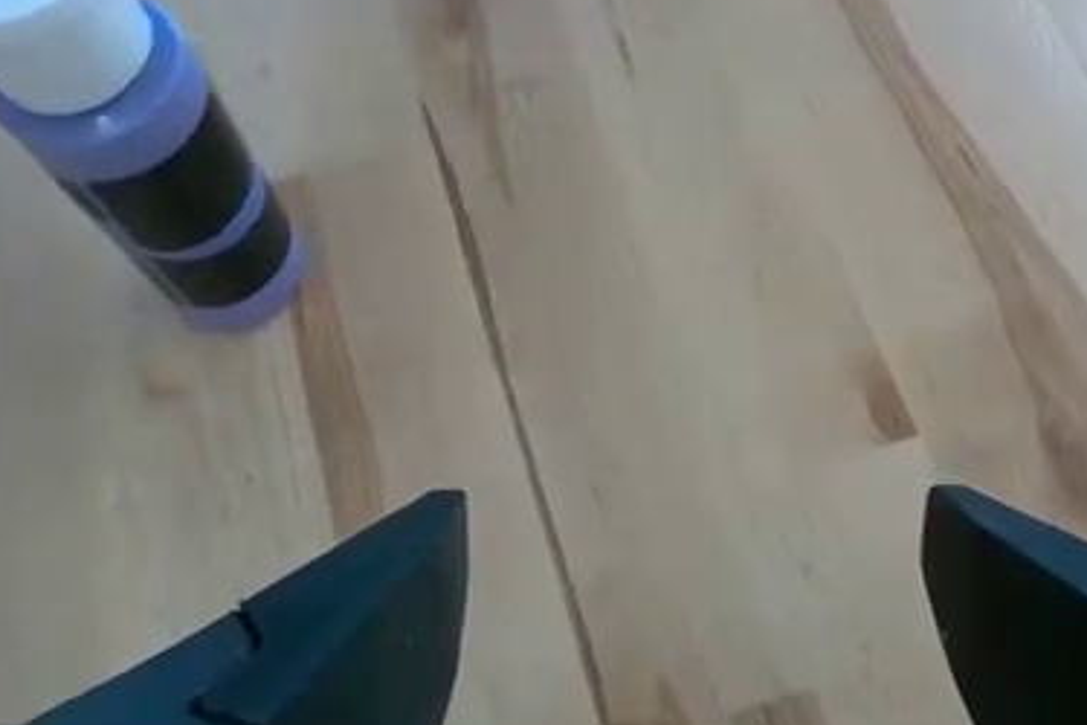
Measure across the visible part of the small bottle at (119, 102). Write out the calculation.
Actual span ≈ 3.2 cm
Opposite edges: (45, 167), (189, 42)
Apparent span = √((189 - 45)² + (167 - 42)²) = 191 px
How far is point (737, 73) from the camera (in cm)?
25.5
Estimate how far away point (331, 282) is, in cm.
22.8
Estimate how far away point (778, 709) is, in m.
0.194
